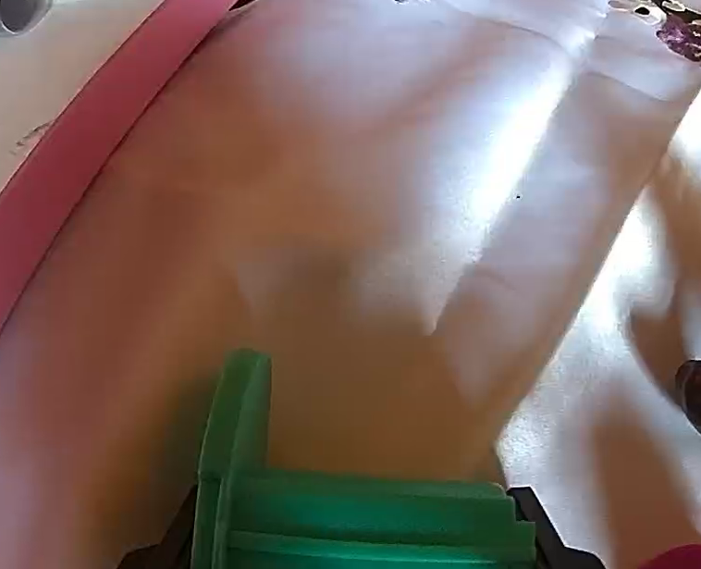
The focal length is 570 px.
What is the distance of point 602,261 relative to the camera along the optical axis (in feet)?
0.498

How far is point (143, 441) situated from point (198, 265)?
0.051 m

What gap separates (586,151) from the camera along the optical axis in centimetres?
17.6

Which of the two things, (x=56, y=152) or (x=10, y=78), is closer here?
(x=56, y=152)

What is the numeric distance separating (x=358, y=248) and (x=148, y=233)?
2.45 inches

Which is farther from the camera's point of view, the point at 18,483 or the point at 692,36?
the point at 692,36

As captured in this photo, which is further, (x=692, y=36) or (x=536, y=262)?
(x=692, y=36)

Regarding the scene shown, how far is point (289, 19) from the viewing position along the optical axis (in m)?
0.221

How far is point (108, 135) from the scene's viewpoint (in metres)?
0.172

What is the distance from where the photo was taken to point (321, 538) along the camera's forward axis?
9.0cm

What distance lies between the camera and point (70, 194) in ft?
0.530

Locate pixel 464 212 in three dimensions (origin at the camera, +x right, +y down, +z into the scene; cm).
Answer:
(3.3, -2.1, 16.2)

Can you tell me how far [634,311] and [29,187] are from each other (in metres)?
0.172

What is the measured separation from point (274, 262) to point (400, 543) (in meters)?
0.086

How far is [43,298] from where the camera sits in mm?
150

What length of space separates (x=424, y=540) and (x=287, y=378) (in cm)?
5.7

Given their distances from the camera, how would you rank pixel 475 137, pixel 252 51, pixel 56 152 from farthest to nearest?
pixel 252 51, pixel 475 137, pixel 56 152

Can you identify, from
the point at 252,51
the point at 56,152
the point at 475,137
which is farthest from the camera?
the point at 252,51

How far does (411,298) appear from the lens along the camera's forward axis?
14.6cm

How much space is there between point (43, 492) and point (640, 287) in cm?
17.0

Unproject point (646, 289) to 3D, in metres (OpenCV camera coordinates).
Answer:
(0.085, 0.000, 0.147)

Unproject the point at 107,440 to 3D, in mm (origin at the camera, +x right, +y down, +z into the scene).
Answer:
(-60, 37, 126)

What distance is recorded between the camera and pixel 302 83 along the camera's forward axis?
19.5 centimetres
